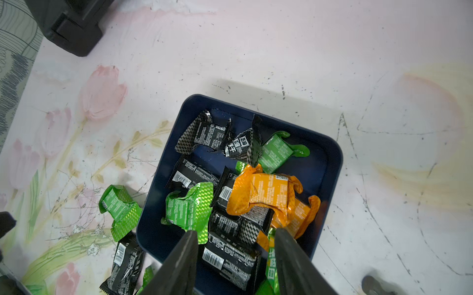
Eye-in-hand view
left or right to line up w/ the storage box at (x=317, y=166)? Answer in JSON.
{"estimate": "right"}
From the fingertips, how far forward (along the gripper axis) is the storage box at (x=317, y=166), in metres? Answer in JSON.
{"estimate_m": 0.113}
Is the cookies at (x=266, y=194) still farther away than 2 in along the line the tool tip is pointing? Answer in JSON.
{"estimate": true}
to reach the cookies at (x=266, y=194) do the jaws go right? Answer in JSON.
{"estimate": true}
